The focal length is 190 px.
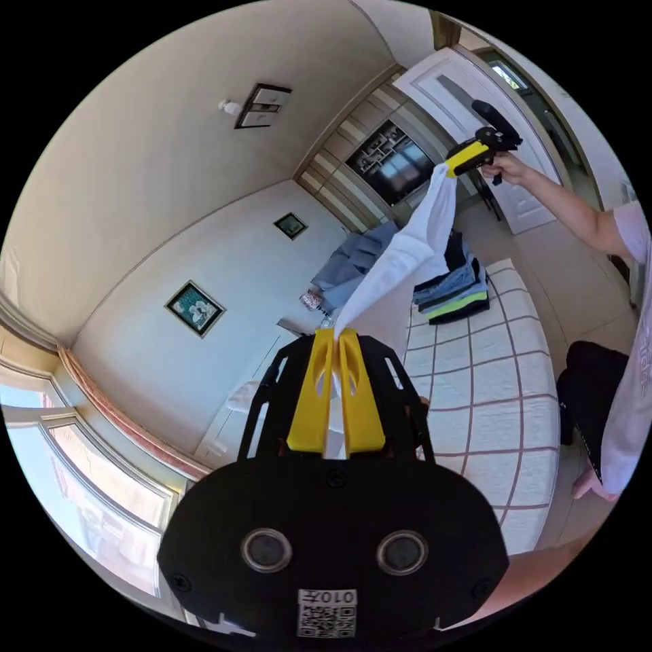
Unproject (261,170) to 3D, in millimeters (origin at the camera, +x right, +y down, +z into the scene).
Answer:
(-930, -2220, 1939)

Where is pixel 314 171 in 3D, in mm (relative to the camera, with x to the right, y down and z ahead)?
(-254, -2758, 2570)

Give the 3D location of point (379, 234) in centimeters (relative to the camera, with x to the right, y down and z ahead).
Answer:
(81.5, -157.2, 277.7)

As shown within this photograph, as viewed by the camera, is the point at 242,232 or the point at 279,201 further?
the point at 279,201

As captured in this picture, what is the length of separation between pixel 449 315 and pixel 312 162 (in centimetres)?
334.5

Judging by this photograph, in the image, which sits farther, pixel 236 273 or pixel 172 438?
pixel 236 273

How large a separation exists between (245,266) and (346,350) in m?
2.330

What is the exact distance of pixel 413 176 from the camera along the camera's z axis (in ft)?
7.023

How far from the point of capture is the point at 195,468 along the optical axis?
3.716ft

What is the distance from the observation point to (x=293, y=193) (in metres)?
2.721

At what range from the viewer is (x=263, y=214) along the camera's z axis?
2335 millimetres

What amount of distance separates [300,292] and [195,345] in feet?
4.543

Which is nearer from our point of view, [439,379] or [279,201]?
[439,379]

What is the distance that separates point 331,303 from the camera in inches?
95.76

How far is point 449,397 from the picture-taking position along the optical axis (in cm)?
61.2

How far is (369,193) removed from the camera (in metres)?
2.614

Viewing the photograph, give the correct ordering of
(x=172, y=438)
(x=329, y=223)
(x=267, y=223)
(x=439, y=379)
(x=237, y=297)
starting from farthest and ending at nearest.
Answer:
1. (x=329, y=223)
2. (x=267, y=223)
3. (x=237, y=297)
4. (x=172, y=438)
5. (x=439, y=379)

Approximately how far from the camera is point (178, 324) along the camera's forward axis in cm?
156.5

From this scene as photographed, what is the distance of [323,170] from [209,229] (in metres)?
2.111

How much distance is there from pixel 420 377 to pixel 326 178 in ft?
11.154

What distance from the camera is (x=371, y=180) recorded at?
2.479m

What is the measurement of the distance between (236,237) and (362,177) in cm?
222.9

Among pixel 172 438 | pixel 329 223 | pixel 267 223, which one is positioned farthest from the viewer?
pixel 329 223
